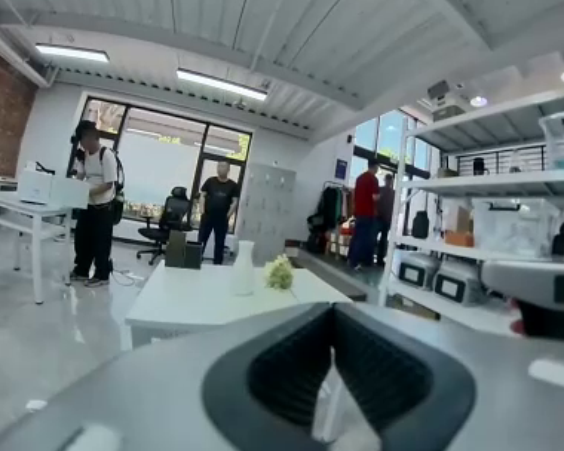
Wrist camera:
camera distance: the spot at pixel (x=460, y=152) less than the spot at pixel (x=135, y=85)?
Yes.

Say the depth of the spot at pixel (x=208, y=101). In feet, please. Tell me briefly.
About 12.4 feet from the camera.

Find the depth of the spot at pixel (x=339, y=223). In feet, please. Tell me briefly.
Depth: 14.6 feet.

